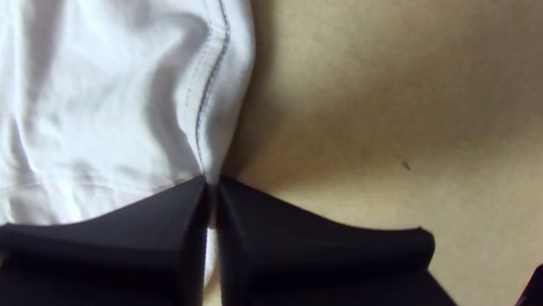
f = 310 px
From this vantage point, how far off is the shirt near (97, 59)?
Answer: 0.104 m
From this vantage point, how far off is pixel (128, 2)?
Answer: 0.091 m
From this vantage point, how far off is pixel (130, 18)?
Answer: 0.092 m
From this vantage point, how far off is pixel (391, 257)?
Answer: 0.044 m
From this vantage point, how far off is pixel (367, 169)?
Answer: 0.104 m
From this vantage point, how far off is pixel (263, 90)?
Answer: 0.101 m
